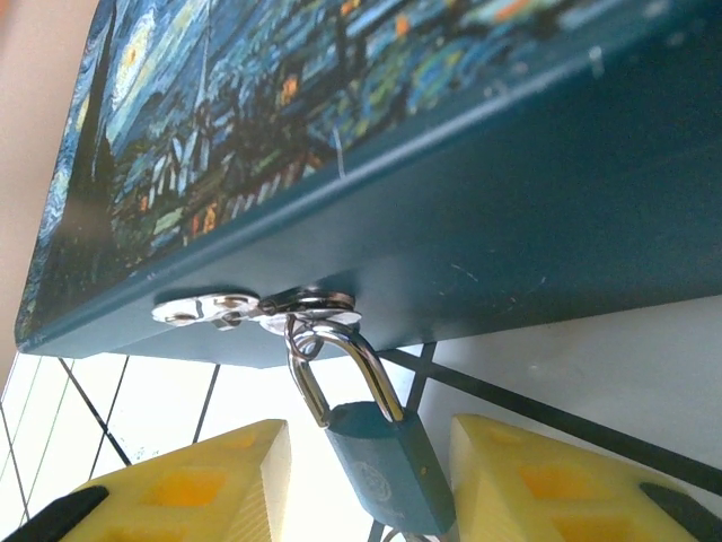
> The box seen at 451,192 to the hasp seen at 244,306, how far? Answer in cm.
The distance separating the box seen at 451,192 and the hasp seen at 244,306 is roughly 4 cm.
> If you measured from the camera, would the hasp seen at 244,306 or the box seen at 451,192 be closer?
Depth-wise, of the hasp seen at 244,306 and the box seen at 451,192, the nearer is the box.
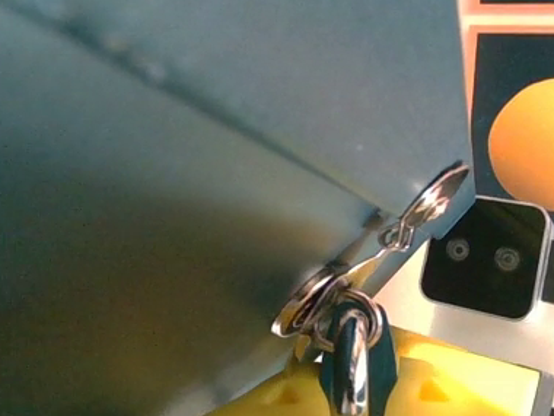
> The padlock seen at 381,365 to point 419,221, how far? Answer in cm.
The distance separating the padlock seen at 381,365 and point 419,221 is roughly 3 cm.
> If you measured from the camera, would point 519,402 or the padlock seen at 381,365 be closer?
Depth-wise, of point 519,402 and the padlock seen at 381,365, the nearer is the padlock seen at 381,365.
